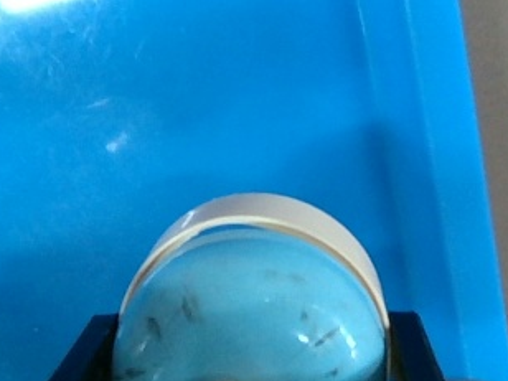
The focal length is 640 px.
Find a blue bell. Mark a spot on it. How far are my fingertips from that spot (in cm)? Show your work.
Where the fingertips would meet: at (253, 338), depth: about 16.4 cm
Blue bell: at (253, 352), depth: about 12.0 cm
Ahead = object depth - fingertip depth = 12.0 - 16.4 = -4.4 cm
Right of the fingertips: about 0.3 cm
Down from the fingertips: about -1.4 cm
Total distance = sqrt(ahead^2 + right^2 + down^2) = sqrt((-4.4)^2 + 0.3^2 + (-1.4)^2) = 4.6 cm
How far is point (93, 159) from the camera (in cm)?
20.6
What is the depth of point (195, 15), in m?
0.191
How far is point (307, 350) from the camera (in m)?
0.121
